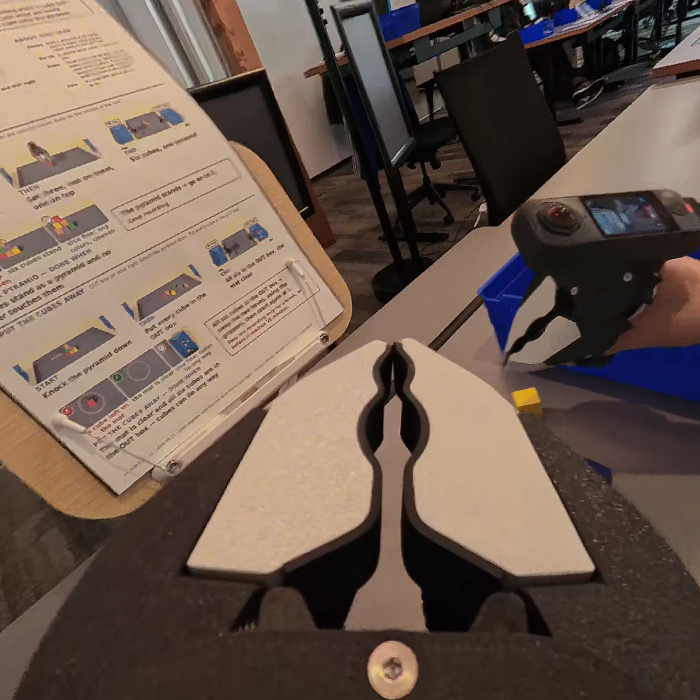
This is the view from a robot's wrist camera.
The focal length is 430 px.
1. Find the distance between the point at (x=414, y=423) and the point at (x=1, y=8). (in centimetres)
55
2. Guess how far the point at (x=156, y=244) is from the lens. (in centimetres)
41
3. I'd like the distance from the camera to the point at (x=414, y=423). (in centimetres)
10
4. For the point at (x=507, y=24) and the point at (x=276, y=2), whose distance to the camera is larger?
point at (x=276, y=2)
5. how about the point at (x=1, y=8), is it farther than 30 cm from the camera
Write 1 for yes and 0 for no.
1
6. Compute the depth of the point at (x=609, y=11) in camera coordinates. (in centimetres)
352
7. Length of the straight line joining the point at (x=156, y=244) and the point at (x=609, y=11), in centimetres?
479
